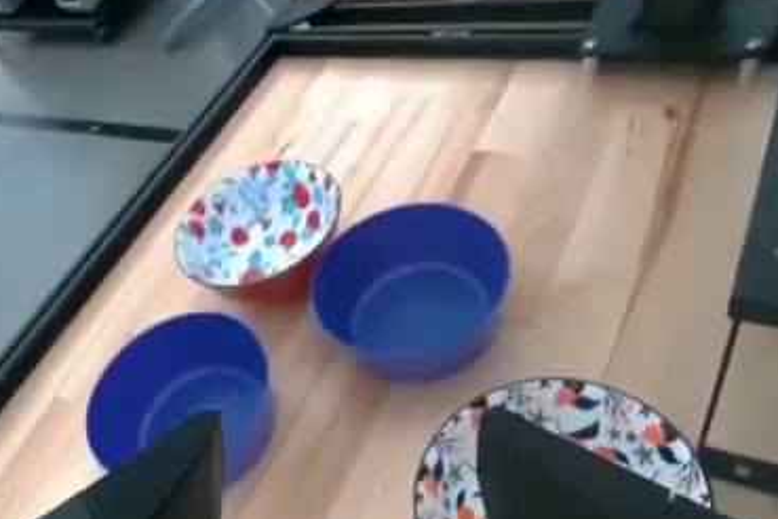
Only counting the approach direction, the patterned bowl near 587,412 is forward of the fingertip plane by 0.194m.
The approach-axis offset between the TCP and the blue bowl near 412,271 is 0.352m.
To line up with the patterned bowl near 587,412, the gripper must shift right.
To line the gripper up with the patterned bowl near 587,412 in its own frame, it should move 0.128m to the right and 0.093m down.
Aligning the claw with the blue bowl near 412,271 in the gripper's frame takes 0.068m to the right and 0.066m down.
